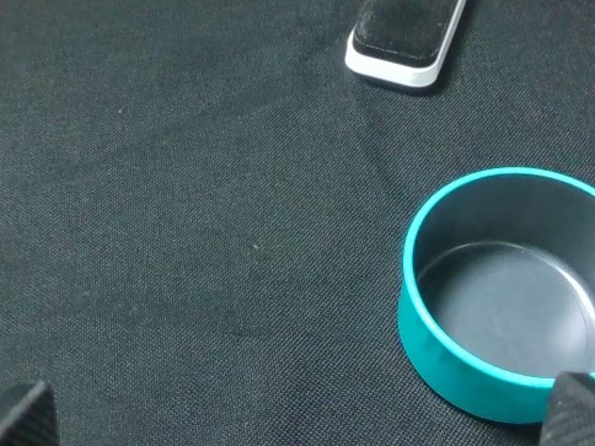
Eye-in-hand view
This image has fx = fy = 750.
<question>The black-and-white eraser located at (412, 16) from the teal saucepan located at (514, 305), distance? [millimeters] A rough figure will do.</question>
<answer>190 mm</answer>
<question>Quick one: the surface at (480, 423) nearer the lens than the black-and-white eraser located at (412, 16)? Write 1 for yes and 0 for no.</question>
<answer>1</answer>
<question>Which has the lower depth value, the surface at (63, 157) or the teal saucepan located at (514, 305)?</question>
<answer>the teal saucepan located at (514, 305)</answer>
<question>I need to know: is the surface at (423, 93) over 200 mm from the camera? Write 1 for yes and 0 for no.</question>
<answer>1</answer>
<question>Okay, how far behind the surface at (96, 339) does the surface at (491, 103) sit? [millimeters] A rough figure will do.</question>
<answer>81 mm</answer>
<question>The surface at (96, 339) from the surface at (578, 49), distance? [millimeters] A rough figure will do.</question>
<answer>333 mm</answer>
